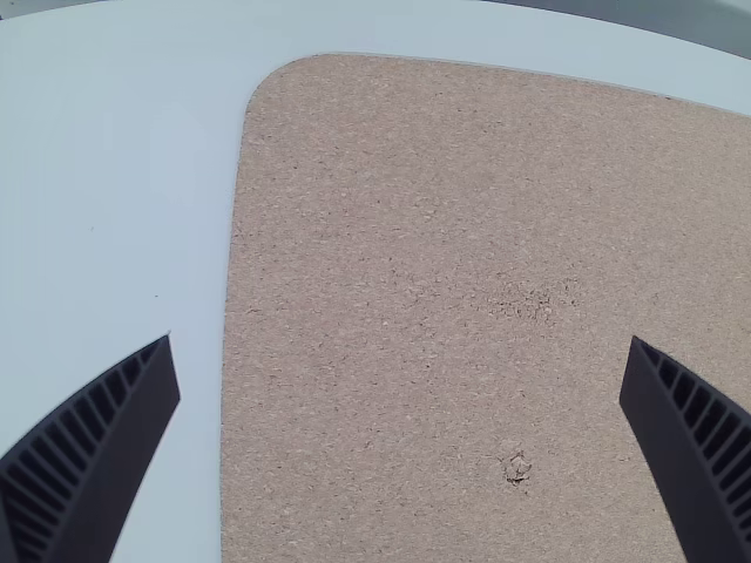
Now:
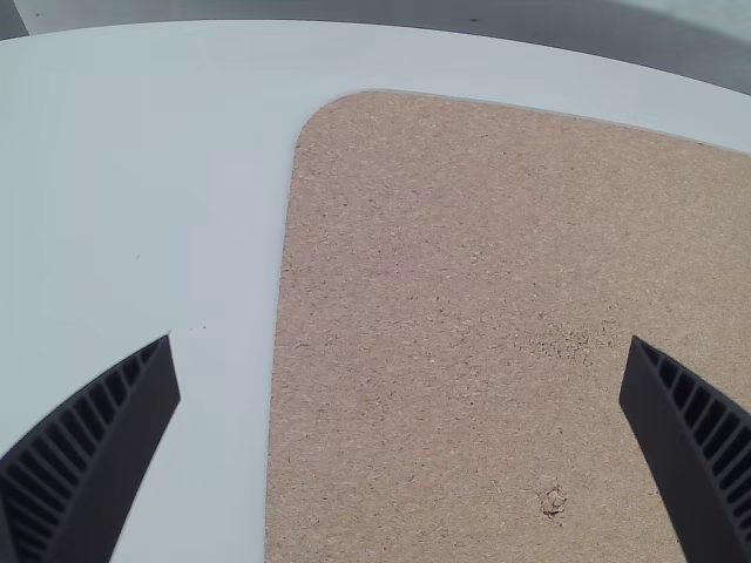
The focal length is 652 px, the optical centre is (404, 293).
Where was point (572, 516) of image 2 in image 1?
[538, 484]
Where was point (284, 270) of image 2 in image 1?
[234, 235]
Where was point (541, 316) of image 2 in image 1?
[499, 274]
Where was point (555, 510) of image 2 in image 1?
[520, 477]
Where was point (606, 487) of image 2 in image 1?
[573, 452]
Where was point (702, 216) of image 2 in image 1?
[670, 171]
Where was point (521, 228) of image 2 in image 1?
[477, 185]
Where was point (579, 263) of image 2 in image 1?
[538, 220]
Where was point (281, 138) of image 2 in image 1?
[231, 105]
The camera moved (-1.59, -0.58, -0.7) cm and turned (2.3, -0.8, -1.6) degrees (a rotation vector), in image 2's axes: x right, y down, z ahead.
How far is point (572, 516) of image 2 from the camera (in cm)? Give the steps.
Same point in image 1: (538, 484)
Lens distortion: too large to triangulate
Estimated depth ~ 26.1 cm
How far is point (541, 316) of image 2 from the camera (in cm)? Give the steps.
Same point in image 1: (499, 274)
Lens distortion: small
Corrected for the turn = (499, 274) rotated by (-2.3, 0.8, 1.6) degrees = (508, 303)
Shift in x = 508 - 541 = -33 px
Pixels from centre = 508 - 404 = 104 px
Depth = (focal length * move right - pixels from centre * move ahead) / shift = (652 * (-1.59) - 104 * (-0.7)) / (-33) = (-1036.68 - (-72.8)) / (-33) = -963.88 / (-33) = 29.2 cm
